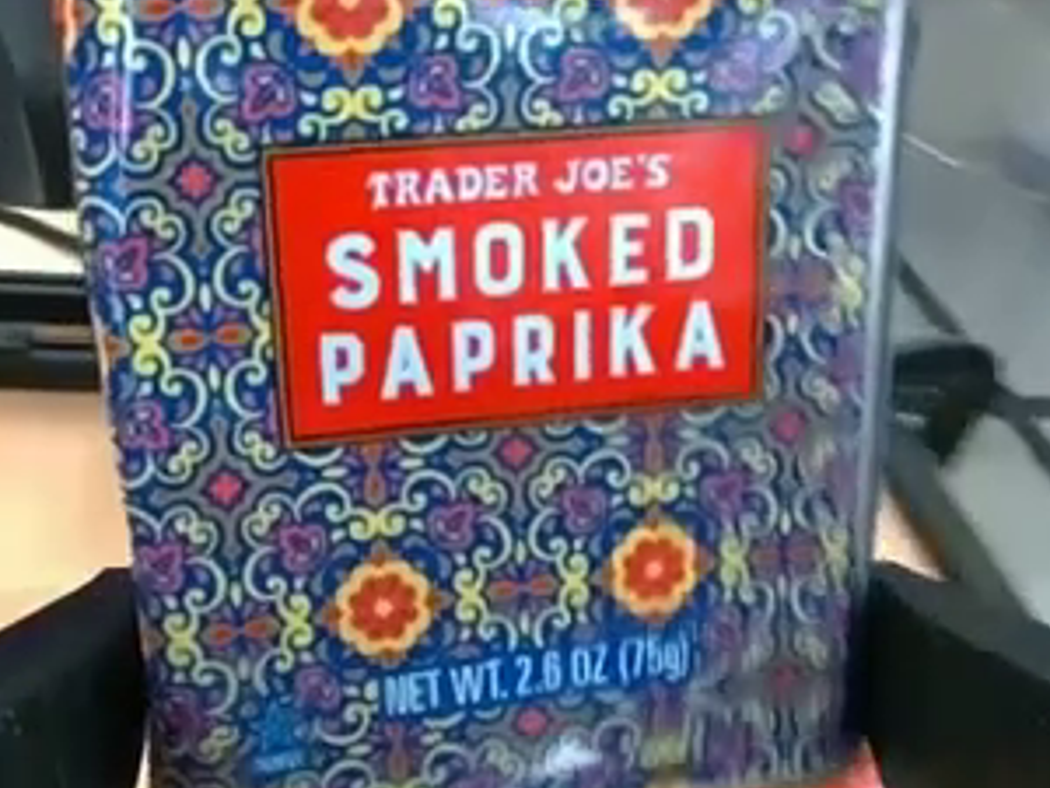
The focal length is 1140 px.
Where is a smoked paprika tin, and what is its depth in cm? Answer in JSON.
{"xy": [484, 15], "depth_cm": 8.0}
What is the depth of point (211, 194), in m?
0.08
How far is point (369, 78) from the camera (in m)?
0.08
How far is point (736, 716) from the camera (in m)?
0.10
